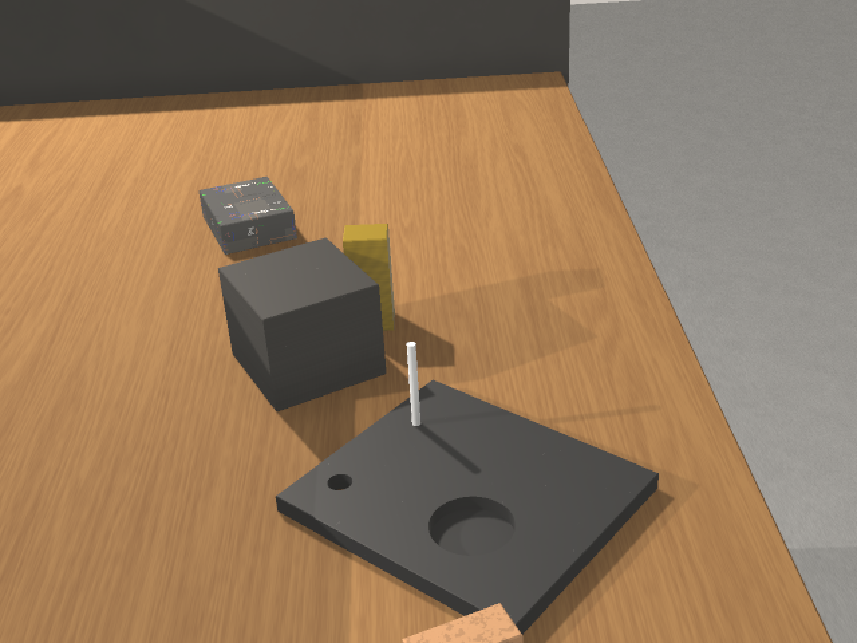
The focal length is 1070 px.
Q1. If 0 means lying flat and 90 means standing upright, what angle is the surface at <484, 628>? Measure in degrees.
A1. 0

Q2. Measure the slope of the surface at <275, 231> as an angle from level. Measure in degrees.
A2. 90

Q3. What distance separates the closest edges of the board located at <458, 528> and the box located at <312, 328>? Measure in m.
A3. 0.05

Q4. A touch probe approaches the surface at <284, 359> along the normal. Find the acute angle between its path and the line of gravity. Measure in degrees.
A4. 90

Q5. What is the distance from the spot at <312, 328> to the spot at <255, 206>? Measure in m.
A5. 0.30

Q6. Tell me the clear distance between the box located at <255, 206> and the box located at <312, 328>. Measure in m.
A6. 0.17

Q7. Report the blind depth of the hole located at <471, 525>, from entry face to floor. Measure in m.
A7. 0.01

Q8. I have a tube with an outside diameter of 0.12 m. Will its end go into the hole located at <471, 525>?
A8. no

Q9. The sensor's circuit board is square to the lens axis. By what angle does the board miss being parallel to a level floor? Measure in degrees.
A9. 59

